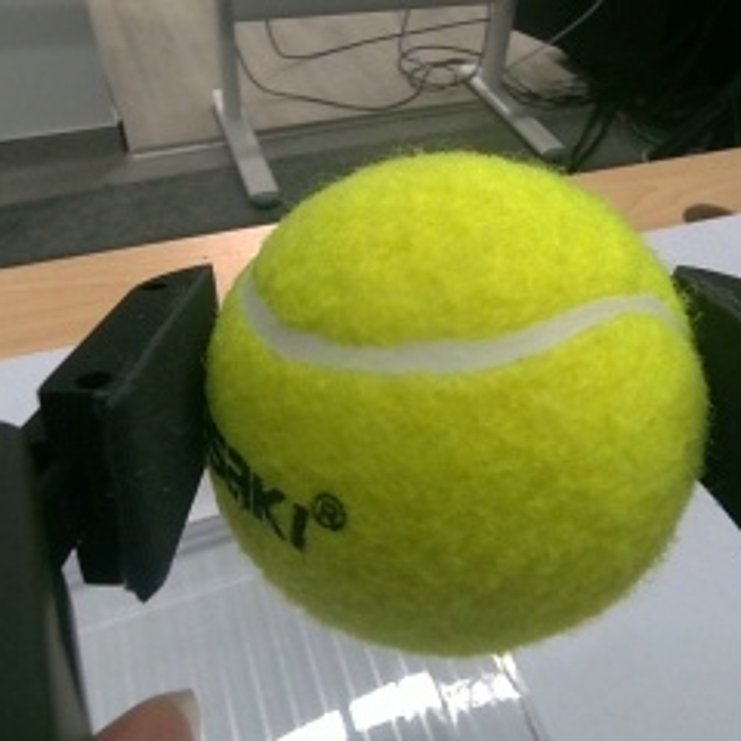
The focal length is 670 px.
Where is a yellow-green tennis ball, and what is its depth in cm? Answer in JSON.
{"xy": [458, 393], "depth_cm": 7.6}
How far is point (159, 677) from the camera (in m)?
0.230
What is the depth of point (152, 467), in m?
0.084
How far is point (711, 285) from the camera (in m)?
0.102
